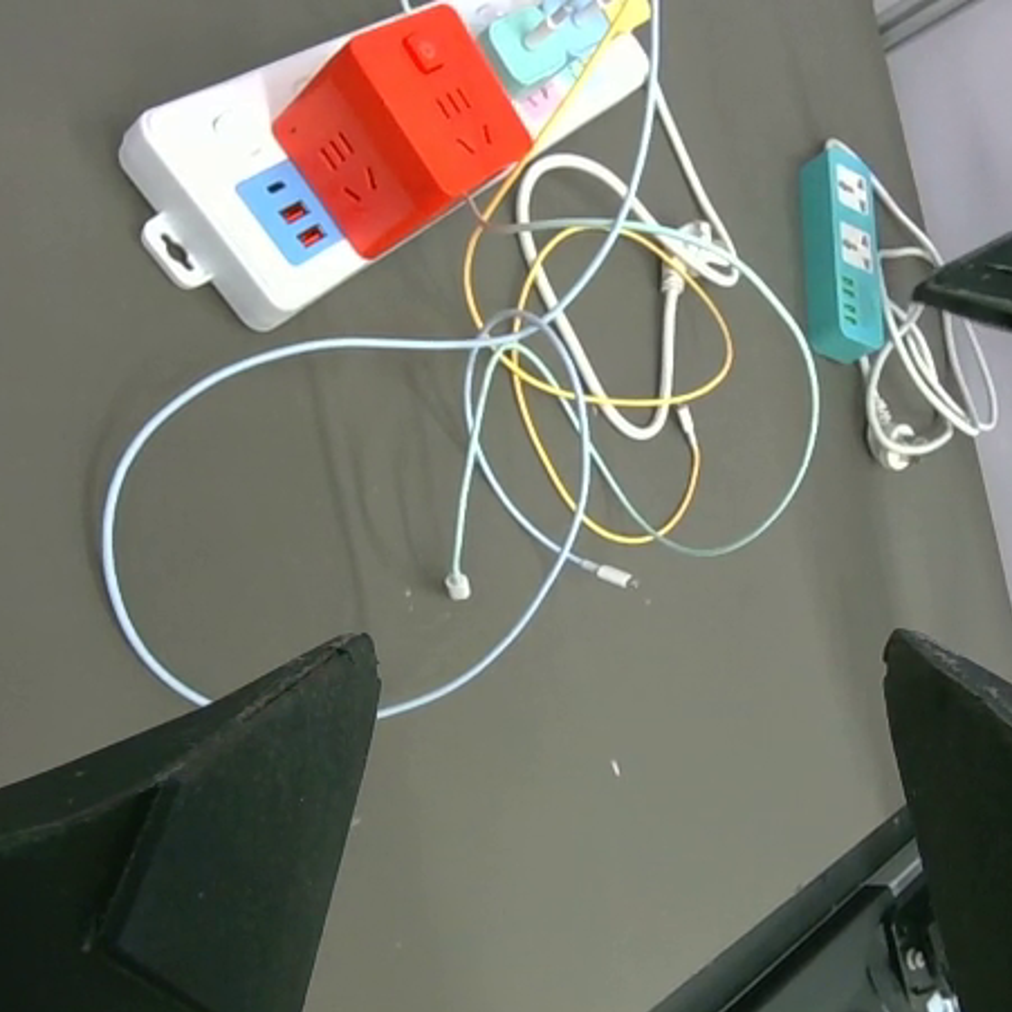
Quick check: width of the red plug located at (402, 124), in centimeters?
8.1 centimeters
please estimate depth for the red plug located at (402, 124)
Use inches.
11.6 inches
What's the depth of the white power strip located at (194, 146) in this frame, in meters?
0.301 meters
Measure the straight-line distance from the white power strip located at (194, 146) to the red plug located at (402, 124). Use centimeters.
7.4 centimeters
